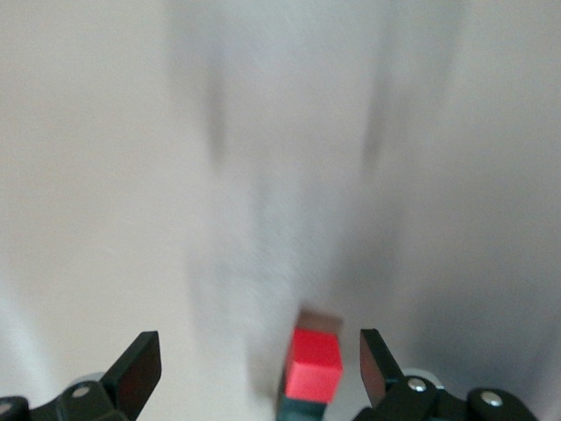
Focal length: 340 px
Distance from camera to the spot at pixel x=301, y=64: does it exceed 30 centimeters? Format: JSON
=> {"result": false}
